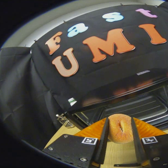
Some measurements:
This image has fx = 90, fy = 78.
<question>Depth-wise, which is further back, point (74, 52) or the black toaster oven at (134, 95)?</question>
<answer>Point (74, 52) lies farther out.</answer>
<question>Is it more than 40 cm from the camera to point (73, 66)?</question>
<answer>yes</answer>
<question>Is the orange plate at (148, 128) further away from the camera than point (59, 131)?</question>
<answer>no</answer>
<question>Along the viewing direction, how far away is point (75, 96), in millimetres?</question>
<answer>963 mm from the camera.</answer>
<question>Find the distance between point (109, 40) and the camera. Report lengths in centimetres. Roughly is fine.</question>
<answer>Somewhere near 70 cm.</answer>
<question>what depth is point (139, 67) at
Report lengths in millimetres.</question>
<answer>It's roughly 623 mm from the lens.</answer>
